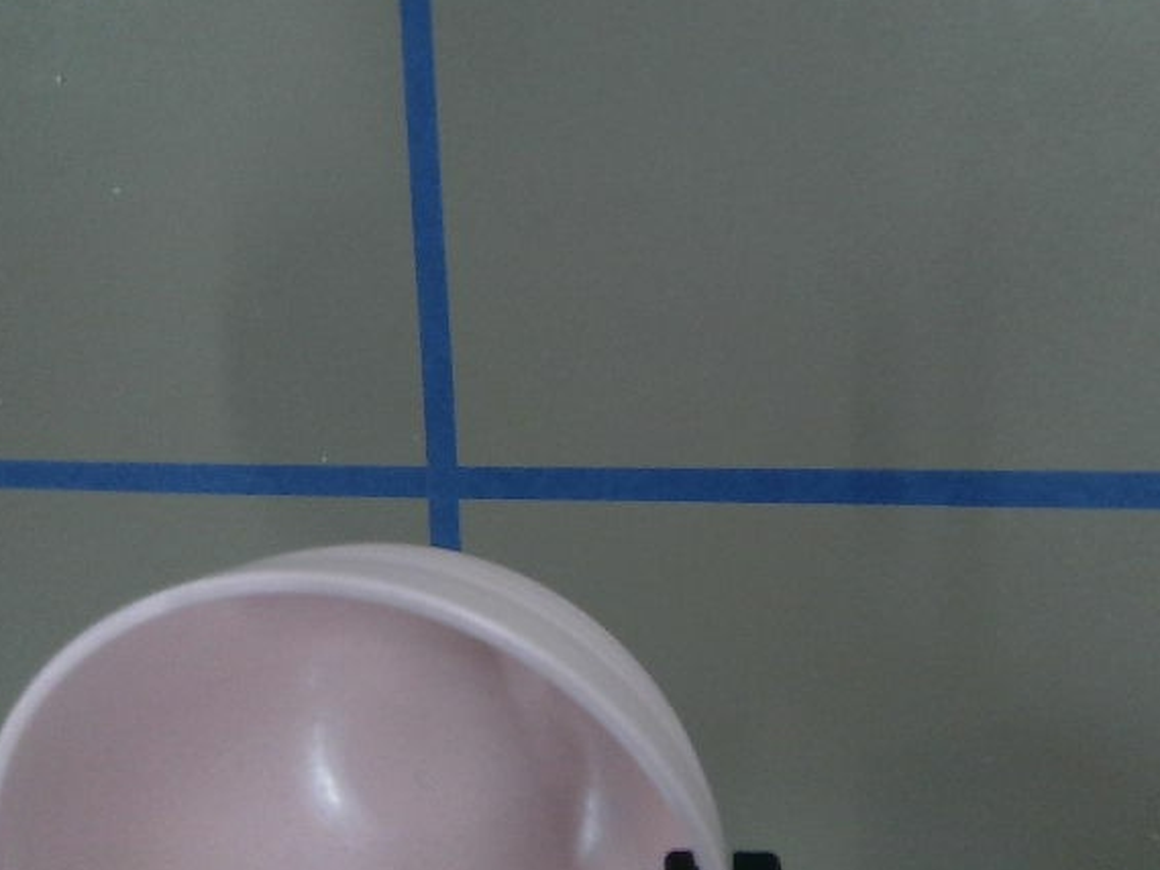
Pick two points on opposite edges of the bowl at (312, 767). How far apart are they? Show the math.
Physical span ≈ 12.0 cm
Edges: (11, 715), (675, 715)
Span in pixels = 675 − 11 = 664 px
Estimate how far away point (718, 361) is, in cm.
26.7
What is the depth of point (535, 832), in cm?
20.3
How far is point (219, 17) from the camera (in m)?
0.293
